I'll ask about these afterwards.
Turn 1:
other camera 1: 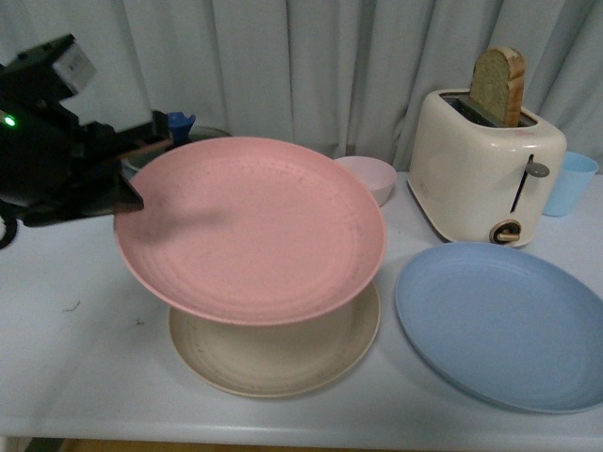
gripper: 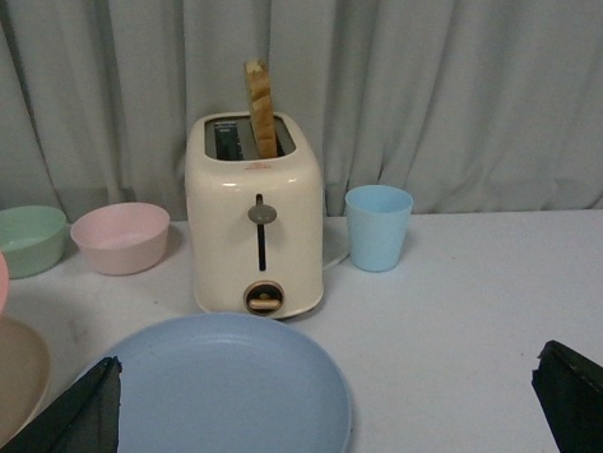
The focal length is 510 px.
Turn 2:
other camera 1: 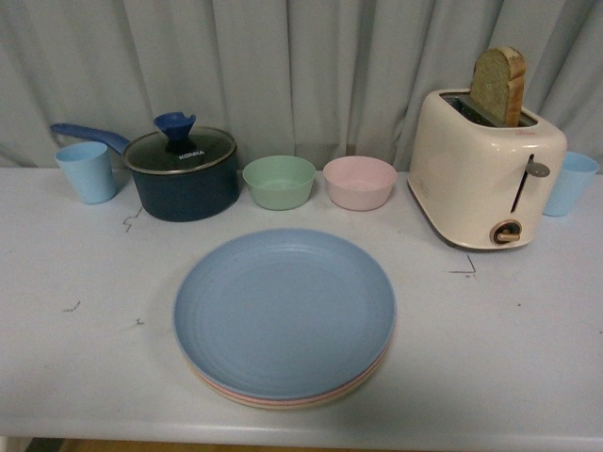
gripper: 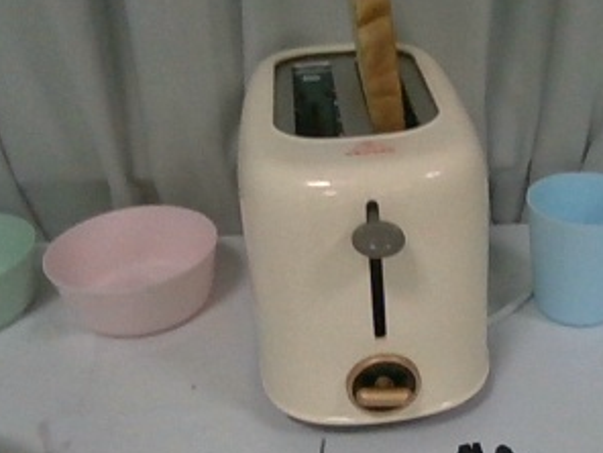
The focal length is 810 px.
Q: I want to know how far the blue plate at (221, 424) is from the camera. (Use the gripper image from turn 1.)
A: 39.5cm
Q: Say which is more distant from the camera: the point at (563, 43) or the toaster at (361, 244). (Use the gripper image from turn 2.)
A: the point at (563, 43)
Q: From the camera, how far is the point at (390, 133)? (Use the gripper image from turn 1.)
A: 65.6cm
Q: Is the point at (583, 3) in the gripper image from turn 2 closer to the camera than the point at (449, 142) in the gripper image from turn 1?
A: yes
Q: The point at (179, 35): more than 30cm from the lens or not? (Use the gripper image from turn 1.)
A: yes
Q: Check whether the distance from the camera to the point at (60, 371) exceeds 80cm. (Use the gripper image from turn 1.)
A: no
